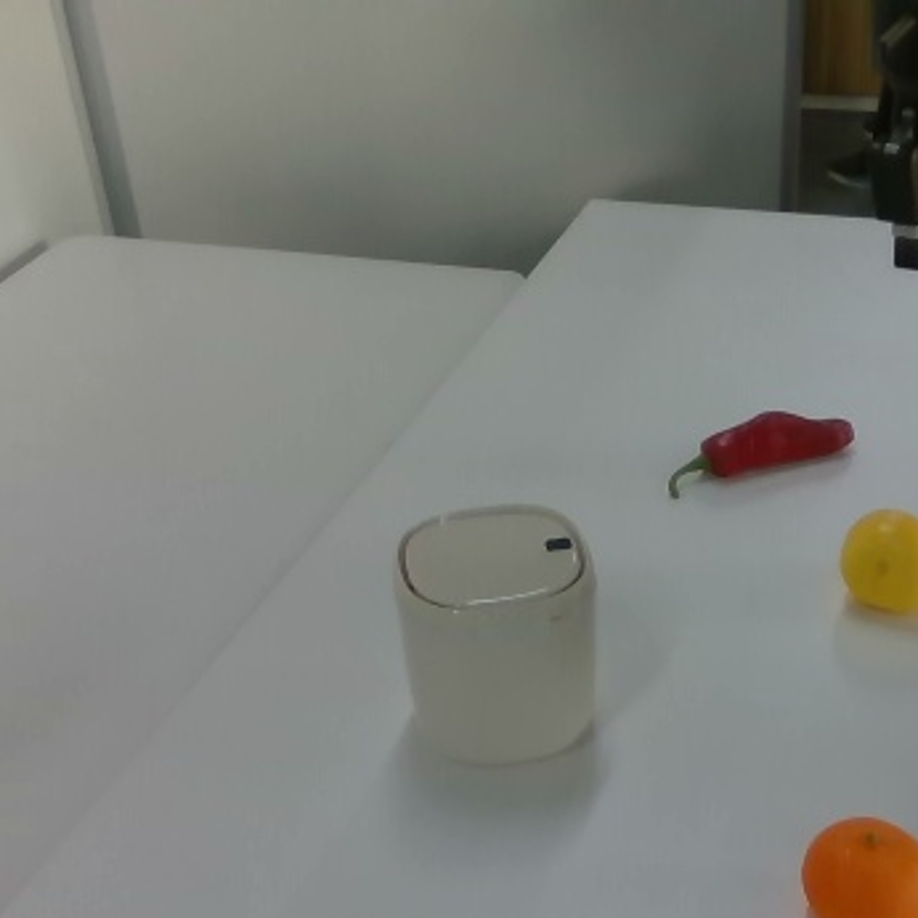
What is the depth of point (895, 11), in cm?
93.3
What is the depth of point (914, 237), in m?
1.021
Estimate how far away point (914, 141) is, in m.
0.985
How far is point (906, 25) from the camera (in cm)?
93.6
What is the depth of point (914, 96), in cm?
95.8
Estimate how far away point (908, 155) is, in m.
0.953
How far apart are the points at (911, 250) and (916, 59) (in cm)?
12.6
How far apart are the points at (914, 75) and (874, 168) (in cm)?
5.6
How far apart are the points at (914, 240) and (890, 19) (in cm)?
14.1
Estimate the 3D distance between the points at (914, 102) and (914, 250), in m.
0.100
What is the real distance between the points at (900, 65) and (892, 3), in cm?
3.4
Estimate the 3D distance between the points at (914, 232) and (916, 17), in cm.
13.2
